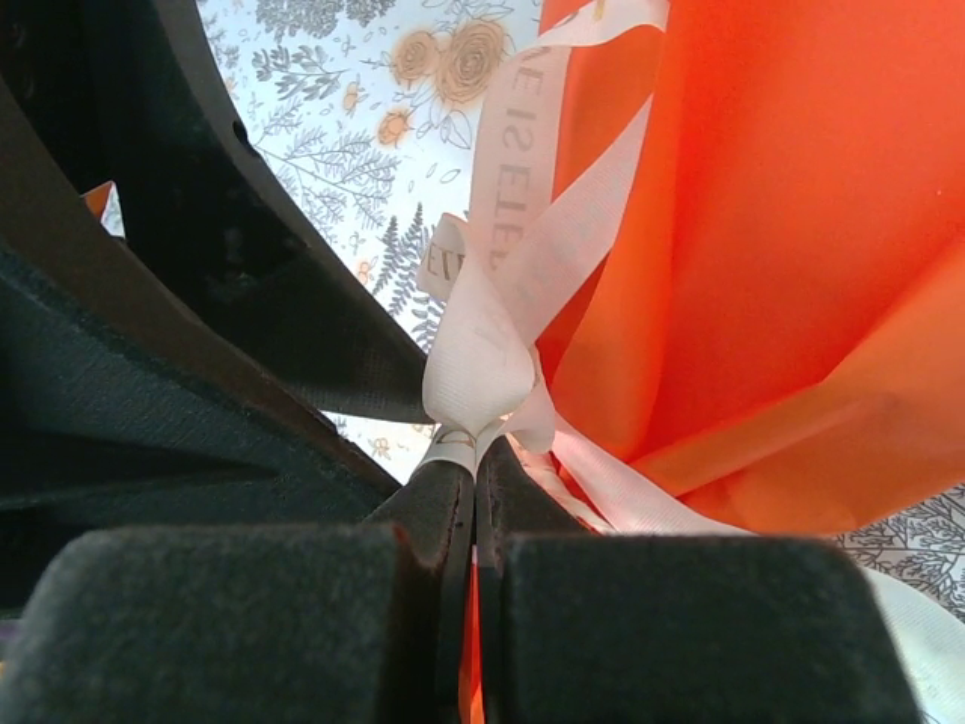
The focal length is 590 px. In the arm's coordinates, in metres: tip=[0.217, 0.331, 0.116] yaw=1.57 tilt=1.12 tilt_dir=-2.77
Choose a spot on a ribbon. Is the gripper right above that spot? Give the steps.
Ribbon: pixel (511, 166)
Spot straight below the gripper: (478, 435)
Error right in the picture: about -0.005 m (measured in the arm's xy plane; from this camera angle, the point appears right of the landing spot)
Error up in the picture: about 0.081 m
Picture right, in the arm's axes = (cos(yaw), sin(yaw)) = (cos(1.57), sin(1.57)) = (0.001, 1.000)
Picture up, in the arm's axes = (-sin(yaw), cos(yaw)) = (-1.000, 0.001)
Move = error right * picture right + error up * picture up = -0.005 * (0.001, 1.000) + 0.081 * (-1.000, 0.001) = (-0.081, -0.005) m
Goal = tip + move = (0.217, 0.331) + (-0.081, -0.005) = (0.136, 0.326) m
Distance to move = sqrt((-0.081)^2 + (-0.005)^2) = 0.081 m
Lined up (within 0.02 m)? 0.081 >= 0.02, so no
